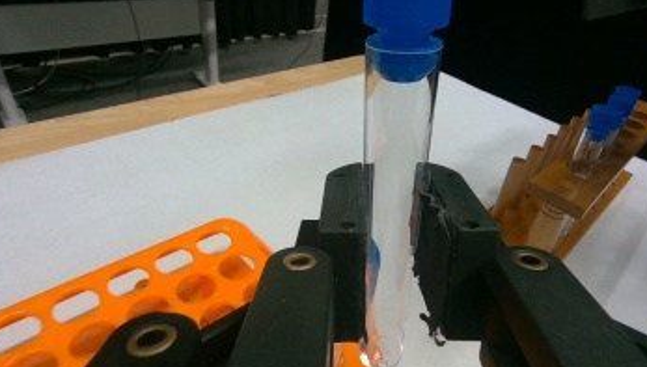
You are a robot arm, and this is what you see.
Question: Of the two, the capped tube seen at x=399, y=168 and the surface at x=278, y=45, which one is farther back?
Answer: The surface at x=278, y=45

Question: How far is the surface at x=237, y=269 from me, looking through this camera?
Answer: About 8.5 inches

Question: Given the surface at x=116, y=218 and the surface at x=10, y=79, return the one farther from the camera.
Answer: The surface at x=10, y=79

Question: How far off is the surface at x=345, y=110 from whoever took this picture?
Answer: About 18.8 inches

Question: In three-dimensional space, how far apart are the capped tube seen at x=399, y=168 and the surface at x=116, y=218?
Answer: About 11.0 inches

Question: Tell me the distance from the viewpoint to the surface at x=316, y=23.
Answer: About 105.9 inches

Question: Camera distance of the surface at x=310, y=135?
Answer: About 16.6 inches

Question: What's the distance between the surface at x=10, y=79 and the surface at x=278, y=45?
Answer: About 50.8 inches

